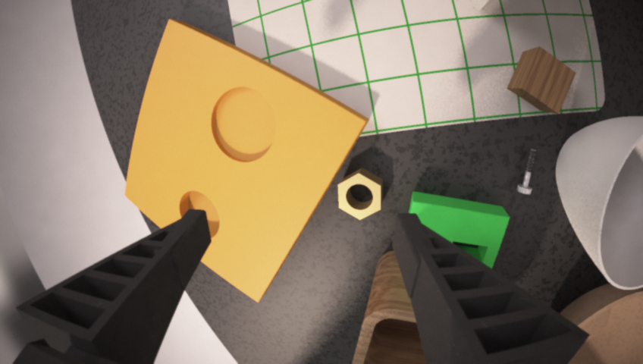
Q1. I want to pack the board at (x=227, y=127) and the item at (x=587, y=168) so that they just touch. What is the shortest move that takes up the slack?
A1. 115 millimeters

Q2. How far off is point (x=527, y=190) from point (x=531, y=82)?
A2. 66 millimeters

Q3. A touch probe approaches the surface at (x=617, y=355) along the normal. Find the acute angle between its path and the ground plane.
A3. 35 deg

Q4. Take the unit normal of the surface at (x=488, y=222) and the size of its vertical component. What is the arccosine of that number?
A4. 0 deg

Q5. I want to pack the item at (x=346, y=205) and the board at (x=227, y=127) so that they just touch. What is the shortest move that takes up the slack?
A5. 5 millimeters

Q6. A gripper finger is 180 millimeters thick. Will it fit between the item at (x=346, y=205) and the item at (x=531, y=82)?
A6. no

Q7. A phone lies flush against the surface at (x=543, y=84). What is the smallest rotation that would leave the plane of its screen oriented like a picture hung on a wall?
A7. 90 deg

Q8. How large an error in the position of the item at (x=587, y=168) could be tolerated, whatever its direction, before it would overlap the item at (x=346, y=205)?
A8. 107 millimeters

